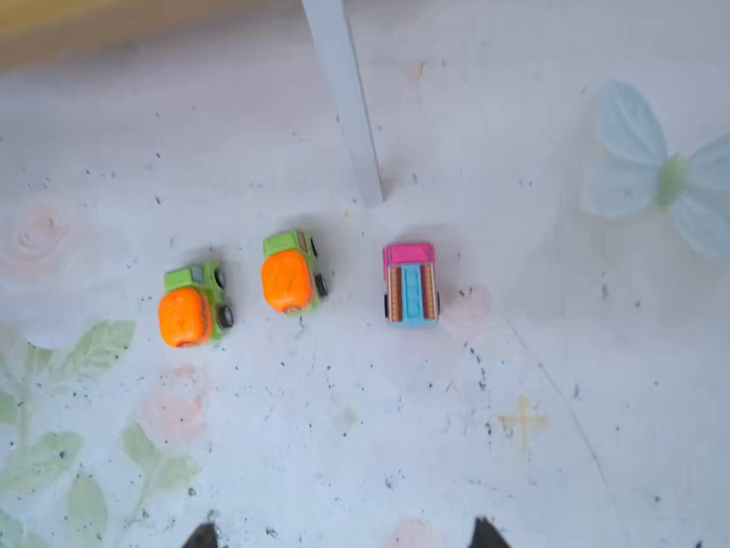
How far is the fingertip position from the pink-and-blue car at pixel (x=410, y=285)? approx. 151 millimeters
